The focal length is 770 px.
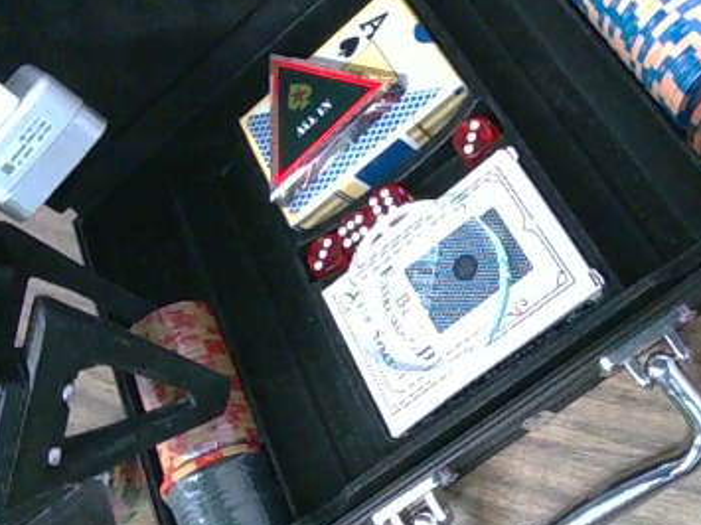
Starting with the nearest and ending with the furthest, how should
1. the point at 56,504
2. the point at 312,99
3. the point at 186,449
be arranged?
the point at 56,504
the point at 186,449
the point at 312,99

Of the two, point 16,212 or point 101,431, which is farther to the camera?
point 101,431

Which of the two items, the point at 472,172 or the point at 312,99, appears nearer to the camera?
the point at 472,172

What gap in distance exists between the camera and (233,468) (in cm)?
29.3

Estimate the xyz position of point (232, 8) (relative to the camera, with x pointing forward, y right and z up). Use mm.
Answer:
(351, -52, 113)

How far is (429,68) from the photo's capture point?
0.304m

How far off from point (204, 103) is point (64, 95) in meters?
0.114

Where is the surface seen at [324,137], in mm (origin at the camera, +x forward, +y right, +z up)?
(311, -9, 50)

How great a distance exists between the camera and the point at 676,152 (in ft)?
0.808

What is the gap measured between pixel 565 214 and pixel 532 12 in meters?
0.095

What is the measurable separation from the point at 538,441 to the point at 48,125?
0.623 feet

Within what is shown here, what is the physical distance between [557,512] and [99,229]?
25.2cm

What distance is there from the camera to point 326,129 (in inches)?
12.25

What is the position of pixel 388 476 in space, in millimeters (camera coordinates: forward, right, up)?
(258, 13, -71)

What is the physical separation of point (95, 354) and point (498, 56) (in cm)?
18.8

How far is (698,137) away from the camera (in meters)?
0.227

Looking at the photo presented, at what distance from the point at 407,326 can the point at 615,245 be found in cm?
7.8

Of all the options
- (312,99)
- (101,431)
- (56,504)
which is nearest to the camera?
(56,504)

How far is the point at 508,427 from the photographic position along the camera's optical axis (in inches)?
9.83

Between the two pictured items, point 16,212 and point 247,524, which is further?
point 247,524

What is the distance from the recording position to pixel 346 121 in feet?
1.007

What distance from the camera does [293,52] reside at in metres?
0.346

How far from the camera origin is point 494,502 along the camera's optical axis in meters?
0.271
